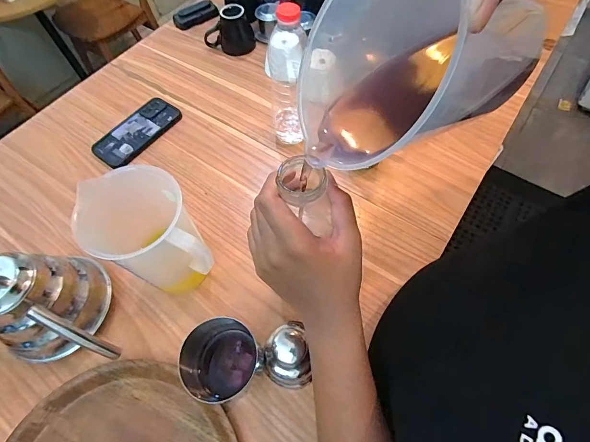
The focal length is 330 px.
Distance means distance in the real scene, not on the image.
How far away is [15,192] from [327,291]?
0.607 metres

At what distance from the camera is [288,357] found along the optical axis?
0.378m

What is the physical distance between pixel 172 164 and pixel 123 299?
0.814ft

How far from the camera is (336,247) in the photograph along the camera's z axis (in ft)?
0.935

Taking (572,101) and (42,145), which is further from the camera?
(572,101)

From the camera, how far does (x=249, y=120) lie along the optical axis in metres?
0.643

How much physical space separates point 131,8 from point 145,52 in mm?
1484

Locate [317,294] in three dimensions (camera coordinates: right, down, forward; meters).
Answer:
(0.020, 0.063, 0.287)

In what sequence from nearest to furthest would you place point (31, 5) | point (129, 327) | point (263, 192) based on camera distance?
1. point (263, 192)
2. point (129, 327)
3. point (31, 5)

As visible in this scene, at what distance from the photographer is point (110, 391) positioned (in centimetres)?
41.7

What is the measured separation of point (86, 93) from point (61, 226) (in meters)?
0.316

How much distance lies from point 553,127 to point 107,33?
2521 mm

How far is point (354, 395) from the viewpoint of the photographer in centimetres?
28.6

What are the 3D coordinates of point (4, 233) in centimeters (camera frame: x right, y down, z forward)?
(-47.2, 2.0, 53.8)

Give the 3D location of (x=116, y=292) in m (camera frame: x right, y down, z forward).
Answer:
(-0.262, 0.105, 0.488)

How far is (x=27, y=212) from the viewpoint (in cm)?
56.2

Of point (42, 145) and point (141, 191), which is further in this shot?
point (42, 145)

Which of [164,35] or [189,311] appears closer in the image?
[189,311]

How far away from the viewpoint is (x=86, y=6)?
181.3 centimetres

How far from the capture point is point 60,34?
173.4 cm

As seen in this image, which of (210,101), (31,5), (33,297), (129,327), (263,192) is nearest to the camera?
(263,192)

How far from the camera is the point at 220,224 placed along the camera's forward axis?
21.11 inches

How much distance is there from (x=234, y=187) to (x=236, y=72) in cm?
29.7
